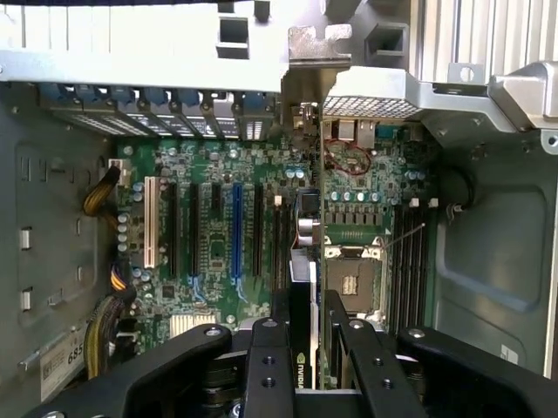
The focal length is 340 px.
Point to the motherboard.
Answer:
[210,174]

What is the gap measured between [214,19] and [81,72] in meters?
0.167

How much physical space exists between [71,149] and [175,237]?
11.6 cm

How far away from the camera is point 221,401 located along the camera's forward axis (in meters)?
0.100

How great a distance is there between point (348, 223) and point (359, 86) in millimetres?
175

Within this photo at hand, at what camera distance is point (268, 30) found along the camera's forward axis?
0.348m

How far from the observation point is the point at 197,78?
0.185m

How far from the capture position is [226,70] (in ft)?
0.608

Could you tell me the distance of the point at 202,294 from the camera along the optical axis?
0.342 meters

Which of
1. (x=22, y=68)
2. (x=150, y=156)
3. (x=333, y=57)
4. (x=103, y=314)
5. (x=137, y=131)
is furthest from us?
(x=150, y=156)

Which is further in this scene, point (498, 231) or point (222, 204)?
point (222, 204)

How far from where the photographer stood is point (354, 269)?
1.153ft

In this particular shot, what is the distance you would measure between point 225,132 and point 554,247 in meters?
0.249

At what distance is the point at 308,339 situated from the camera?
0.443 feet

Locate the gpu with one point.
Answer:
(302, 348)

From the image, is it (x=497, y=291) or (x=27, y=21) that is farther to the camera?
(x=27, y=21)

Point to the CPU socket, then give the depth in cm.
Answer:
[352,278], 35.2 cm

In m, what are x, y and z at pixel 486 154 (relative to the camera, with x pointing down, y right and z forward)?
(-0.048, 0.172, 0.281)

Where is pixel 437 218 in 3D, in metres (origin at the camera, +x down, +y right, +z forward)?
(0.005, 0.164, 0.354)

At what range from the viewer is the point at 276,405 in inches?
2.74
